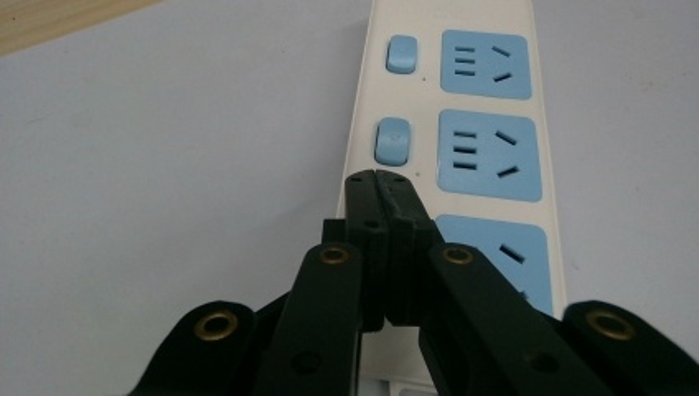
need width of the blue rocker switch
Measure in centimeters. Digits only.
1.1

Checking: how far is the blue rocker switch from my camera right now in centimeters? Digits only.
12.3

